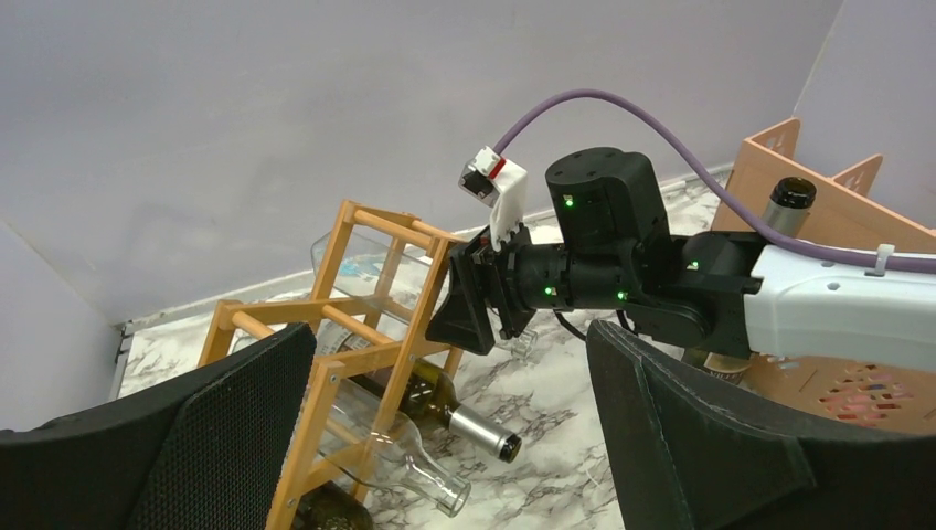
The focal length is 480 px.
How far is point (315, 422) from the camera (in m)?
0.362
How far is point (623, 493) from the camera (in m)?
0.119
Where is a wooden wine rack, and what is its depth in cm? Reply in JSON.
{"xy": [252, 317], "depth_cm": 39.9}
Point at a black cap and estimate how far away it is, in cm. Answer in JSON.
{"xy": [794, 190], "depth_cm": 36.6}
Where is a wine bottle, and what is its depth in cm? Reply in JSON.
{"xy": [391, 464], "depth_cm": 38.4}
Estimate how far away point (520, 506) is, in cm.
49.4
